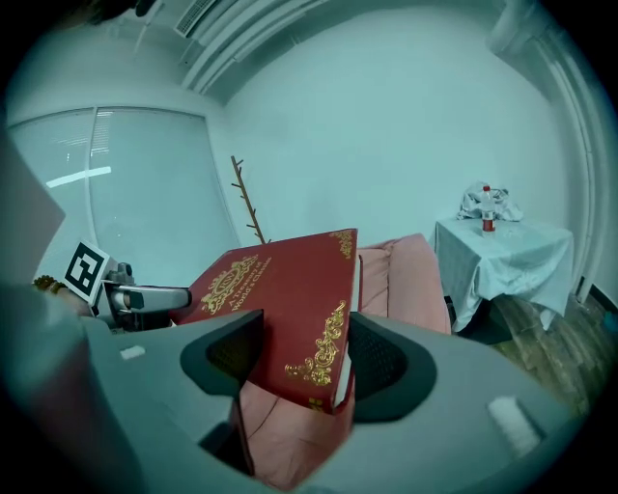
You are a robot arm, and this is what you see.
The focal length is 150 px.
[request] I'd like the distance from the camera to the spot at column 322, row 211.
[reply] 116.5 cm.
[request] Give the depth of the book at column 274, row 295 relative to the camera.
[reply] 11.3 cm.
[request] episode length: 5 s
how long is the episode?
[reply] The episode is 5 s long.
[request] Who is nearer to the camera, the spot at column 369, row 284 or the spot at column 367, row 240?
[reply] The spot at column 369, row 284.
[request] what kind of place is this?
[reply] It's an indoor room with plain pale walls.
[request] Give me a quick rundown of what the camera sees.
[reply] A gripper's dark jaws are around a red hardcover book with gold decoration, above something covered in pink fabric. Another gripper with a black-and-white square marker is at the left. Behind them are a wooden coat rack, a pale wall, a large window or glass panel, and a cloth-covered table with a bottle on it.
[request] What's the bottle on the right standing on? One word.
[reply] table
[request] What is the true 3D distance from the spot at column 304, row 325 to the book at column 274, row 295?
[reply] 3.6 cm.
